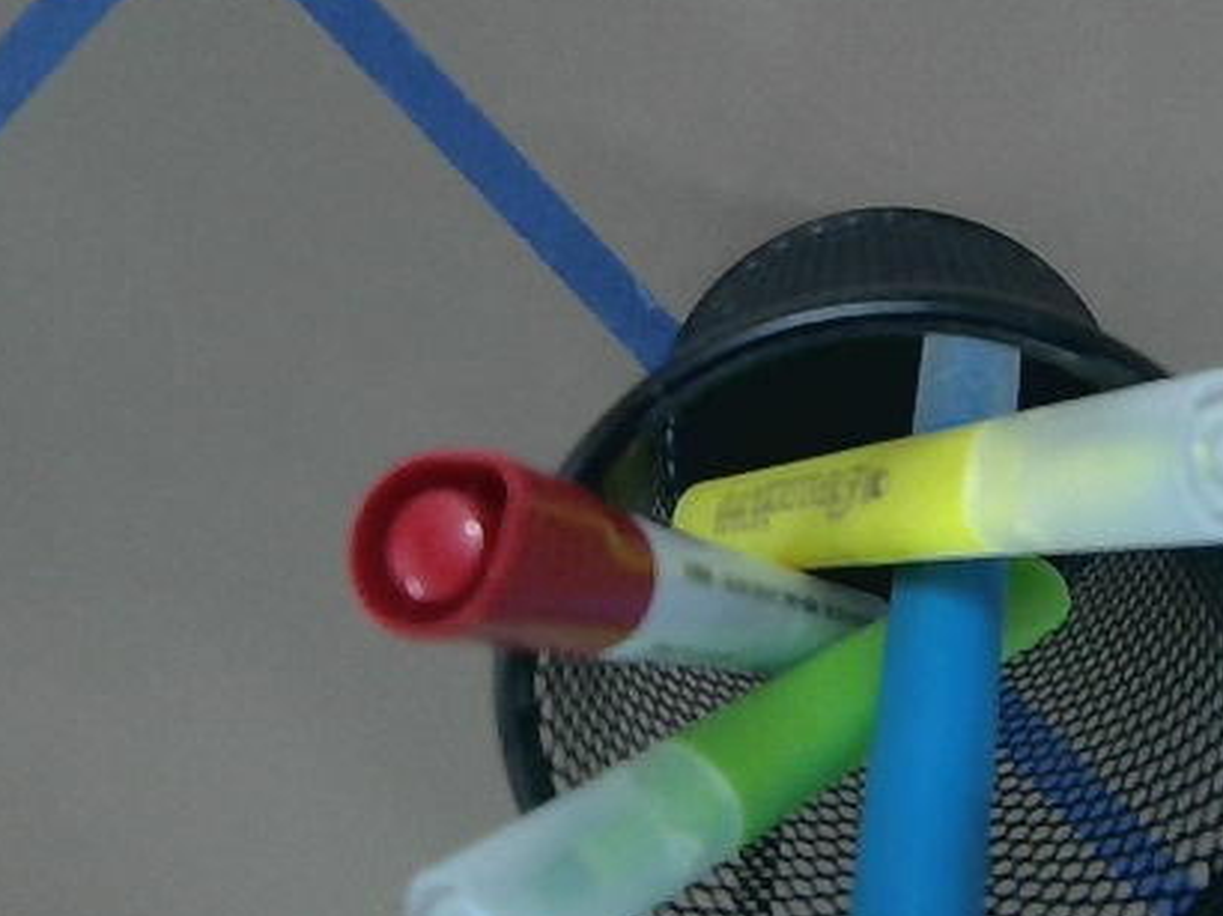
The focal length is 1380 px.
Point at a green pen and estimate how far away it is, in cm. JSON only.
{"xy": [517, 908], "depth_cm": 13.0}
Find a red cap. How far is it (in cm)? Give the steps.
Location: (472, 544)
Edge pixels: (494, 640), (513, 465)
Span in the image = sqrt((513 - 494)^2 + (640 - 465)^2) = 176 px
Actual span: about 1.5 cm
Distance = focal length * actual span / span in the image = 1380 * 1.5 / 176 = 11.8 cm
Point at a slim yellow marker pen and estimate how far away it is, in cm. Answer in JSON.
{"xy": [1194, 460], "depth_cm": 12.5}
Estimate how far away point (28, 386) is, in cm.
24.8
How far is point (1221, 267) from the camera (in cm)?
23.3
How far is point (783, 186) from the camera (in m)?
0.23
